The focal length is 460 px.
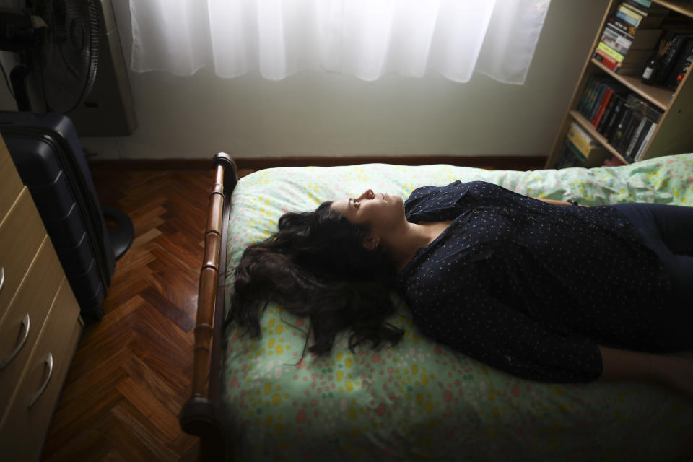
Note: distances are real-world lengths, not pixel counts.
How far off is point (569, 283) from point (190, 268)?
142 cm

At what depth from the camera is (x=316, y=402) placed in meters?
1.00

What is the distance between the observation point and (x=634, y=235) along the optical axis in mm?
1313

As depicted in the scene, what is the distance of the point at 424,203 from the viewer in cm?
146

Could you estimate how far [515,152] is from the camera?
2.73m

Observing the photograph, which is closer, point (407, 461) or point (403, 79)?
point (407, 461)

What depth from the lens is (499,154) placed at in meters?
2.72

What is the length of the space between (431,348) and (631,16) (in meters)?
1.79

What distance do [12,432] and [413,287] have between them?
104cm

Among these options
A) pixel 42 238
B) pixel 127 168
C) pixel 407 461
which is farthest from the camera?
pixel 127 168

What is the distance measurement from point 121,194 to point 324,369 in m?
1.69

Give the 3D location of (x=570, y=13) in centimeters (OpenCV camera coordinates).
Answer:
(111, -108, 226)

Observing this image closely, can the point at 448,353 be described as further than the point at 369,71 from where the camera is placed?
No

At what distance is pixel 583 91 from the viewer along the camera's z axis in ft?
7.62

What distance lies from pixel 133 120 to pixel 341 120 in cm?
103

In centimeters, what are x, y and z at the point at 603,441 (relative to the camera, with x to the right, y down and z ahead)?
(63, 51, 111)

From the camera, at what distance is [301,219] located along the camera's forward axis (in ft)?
4.43

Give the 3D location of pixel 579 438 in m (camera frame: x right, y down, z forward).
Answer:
(0.56, 0.50, 1.09)

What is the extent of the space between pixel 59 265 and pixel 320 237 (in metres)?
0.82

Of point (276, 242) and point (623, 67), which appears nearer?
point (276, 242)

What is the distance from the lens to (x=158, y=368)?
5.03 ft

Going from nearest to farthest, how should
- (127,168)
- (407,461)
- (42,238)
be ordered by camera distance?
1. (407,461)
2. (42,238)
3. (127,168)

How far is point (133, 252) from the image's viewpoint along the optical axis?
6.41 feet
